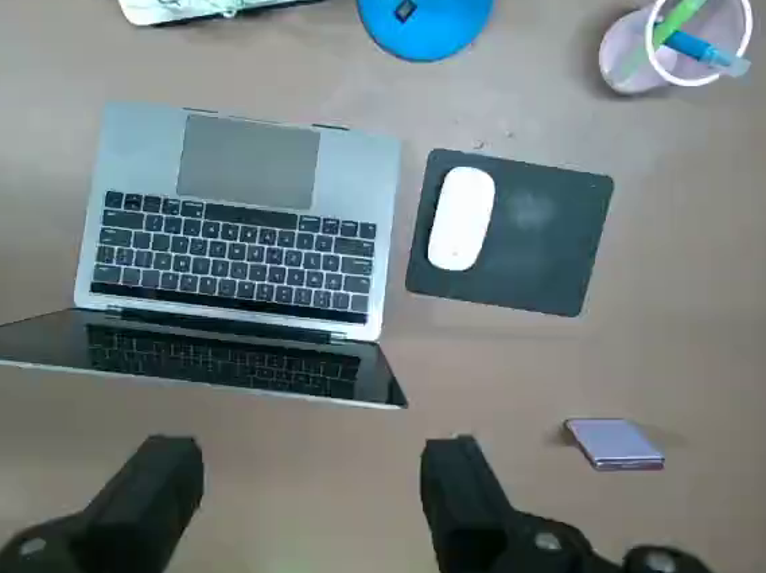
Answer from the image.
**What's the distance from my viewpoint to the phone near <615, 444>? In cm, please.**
58.1 centimeters

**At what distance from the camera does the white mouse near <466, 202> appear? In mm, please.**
553 millimeters

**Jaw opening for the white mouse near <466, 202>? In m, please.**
0.058 meters

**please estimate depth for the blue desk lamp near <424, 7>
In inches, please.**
20.6 inches

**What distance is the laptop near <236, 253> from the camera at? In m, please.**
0.516 meters

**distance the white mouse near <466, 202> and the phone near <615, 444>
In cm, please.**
32.1 centimeters

